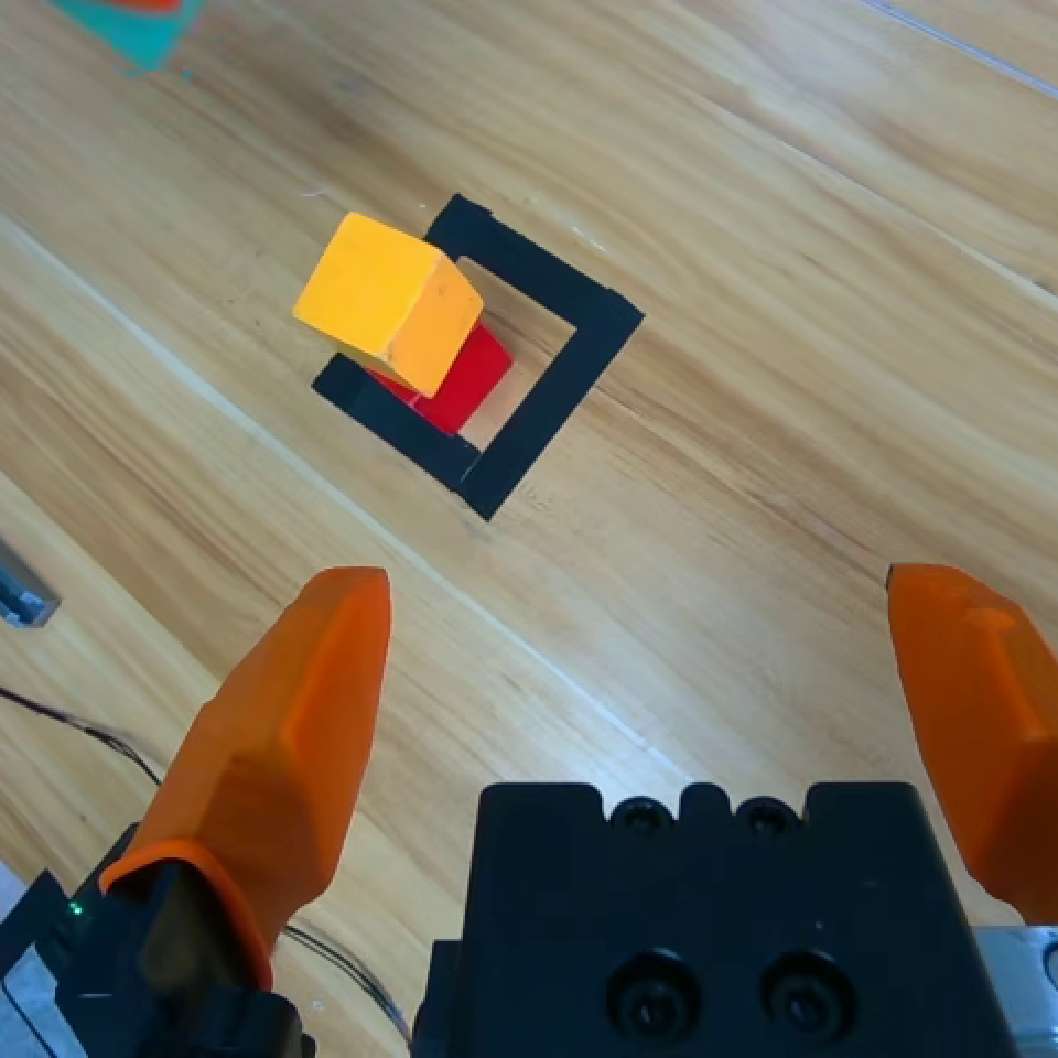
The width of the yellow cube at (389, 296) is 5.3 centimetres.
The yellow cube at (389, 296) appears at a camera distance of 27.3 centimetres.
